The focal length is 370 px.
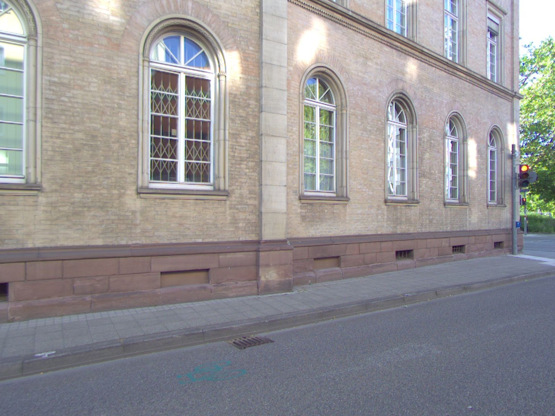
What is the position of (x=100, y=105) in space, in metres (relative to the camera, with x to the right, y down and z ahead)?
(-2.71, -1.51, 5.60)

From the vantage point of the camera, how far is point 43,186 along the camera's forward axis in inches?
205

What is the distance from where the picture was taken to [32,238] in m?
5.14

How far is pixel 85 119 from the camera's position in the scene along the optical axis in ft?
18.0

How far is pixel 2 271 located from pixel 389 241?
824 cm

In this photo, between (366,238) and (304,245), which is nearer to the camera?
(304,245)

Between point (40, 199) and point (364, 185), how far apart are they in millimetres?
6917

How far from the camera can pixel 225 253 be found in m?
6.59

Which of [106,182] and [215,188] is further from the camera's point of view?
[215,188]

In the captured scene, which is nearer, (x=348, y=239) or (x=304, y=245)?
(x=304, y=245)

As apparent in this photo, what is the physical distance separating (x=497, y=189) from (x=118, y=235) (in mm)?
14002

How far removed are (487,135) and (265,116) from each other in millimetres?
11255

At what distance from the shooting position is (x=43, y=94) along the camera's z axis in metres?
5.18

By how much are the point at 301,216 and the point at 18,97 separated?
17.4 feet

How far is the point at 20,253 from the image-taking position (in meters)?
5.02

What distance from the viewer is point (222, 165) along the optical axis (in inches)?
261

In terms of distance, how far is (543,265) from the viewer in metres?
11.0

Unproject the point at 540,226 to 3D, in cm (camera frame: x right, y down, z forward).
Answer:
(2155, 143, 3165)

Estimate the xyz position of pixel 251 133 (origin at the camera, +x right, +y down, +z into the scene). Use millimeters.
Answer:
(-480, -1322, 6886)

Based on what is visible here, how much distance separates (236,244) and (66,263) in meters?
2.72

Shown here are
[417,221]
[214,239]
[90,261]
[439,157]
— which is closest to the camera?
[90,261]

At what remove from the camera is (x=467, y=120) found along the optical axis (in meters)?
12.8

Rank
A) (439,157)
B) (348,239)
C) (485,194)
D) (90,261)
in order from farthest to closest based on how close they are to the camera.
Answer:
(485,194), (439,157), (348,239), (90,261)
